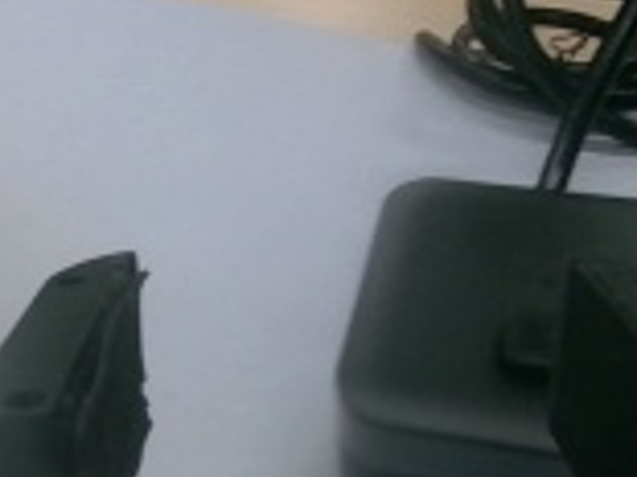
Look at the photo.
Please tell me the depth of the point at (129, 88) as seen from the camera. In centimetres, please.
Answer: Roughly 31.0 centimetres.
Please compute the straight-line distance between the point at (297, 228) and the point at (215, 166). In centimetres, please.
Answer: 4.0 centimetres
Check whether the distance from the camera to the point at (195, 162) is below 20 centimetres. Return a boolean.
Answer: False
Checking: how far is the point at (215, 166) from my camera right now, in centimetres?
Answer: It's roughly 27.3 centimetres from the lens.
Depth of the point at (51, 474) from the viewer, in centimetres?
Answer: About 7.3 centimetres from the camera.
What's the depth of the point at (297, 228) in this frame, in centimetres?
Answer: That's 24.9 centimetres.
